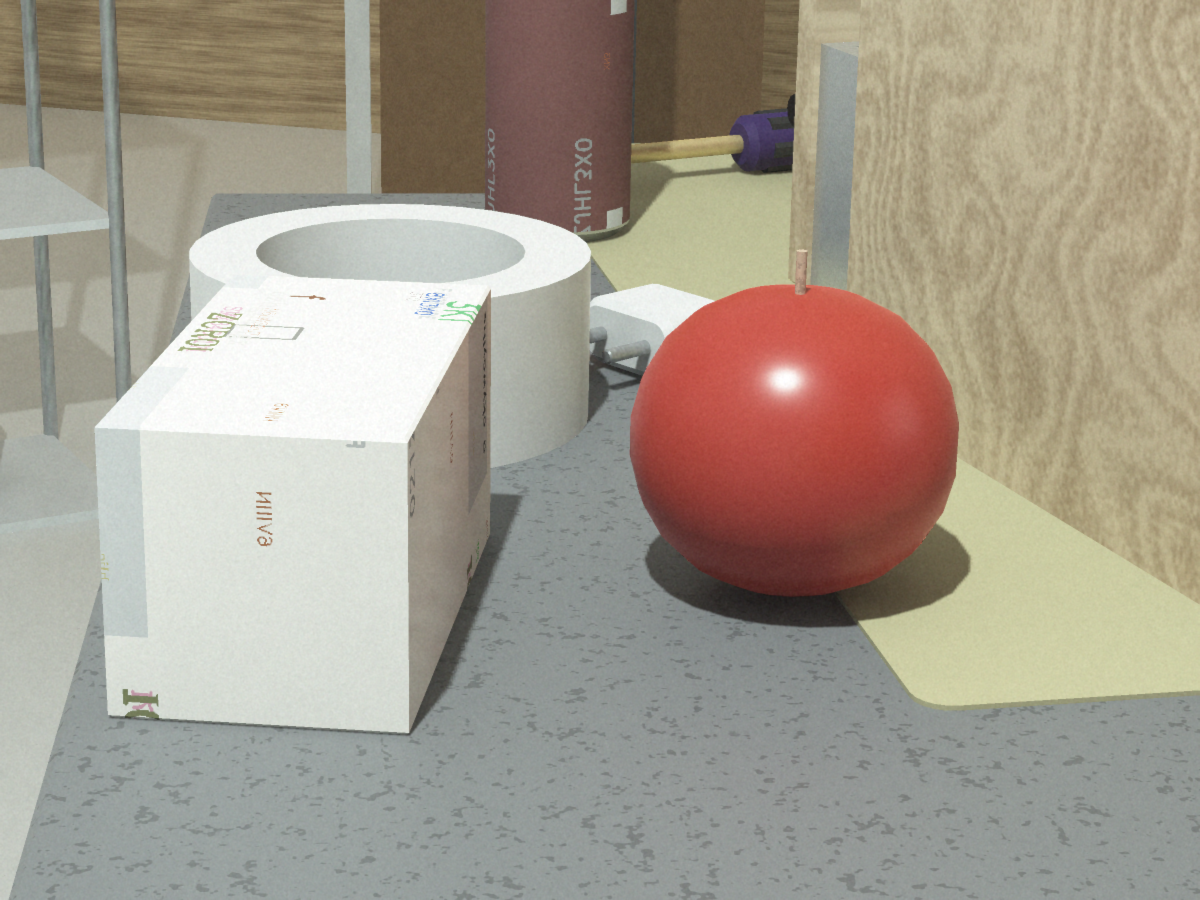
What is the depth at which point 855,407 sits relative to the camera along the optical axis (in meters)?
0.585

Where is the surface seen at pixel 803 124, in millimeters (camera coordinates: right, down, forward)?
(64, -103, 826)

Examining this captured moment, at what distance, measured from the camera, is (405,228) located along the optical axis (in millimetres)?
777

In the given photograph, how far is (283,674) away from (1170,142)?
0.242 metres

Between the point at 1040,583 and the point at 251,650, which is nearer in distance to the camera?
the point at 251,650

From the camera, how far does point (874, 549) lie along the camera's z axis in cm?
59.7

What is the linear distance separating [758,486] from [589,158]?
364 mm

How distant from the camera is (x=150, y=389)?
0.555 m

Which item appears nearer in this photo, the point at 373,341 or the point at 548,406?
the point at 373,341

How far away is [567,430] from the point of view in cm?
73.2

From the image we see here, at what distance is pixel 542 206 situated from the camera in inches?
36.73

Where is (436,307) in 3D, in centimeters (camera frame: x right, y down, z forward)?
(-3.9, -3.4, 62.0)

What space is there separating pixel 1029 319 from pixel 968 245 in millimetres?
35

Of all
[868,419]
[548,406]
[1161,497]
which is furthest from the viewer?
[548,406]

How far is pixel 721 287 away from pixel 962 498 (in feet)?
0.707

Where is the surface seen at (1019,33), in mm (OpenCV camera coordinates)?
(107, -106, 669)

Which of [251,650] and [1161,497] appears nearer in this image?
[251,650]

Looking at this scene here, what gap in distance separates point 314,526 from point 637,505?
0.540 feet

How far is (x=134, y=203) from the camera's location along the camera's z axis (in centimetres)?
396.7

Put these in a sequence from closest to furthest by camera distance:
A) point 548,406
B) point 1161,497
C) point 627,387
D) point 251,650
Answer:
point 251,650 → point 1161,497 → point 548,406 → point 627,387

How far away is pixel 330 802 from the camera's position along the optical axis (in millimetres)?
519

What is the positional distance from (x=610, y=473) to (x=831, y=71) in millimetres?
173

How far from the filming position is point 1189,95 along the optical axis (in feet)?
1.983
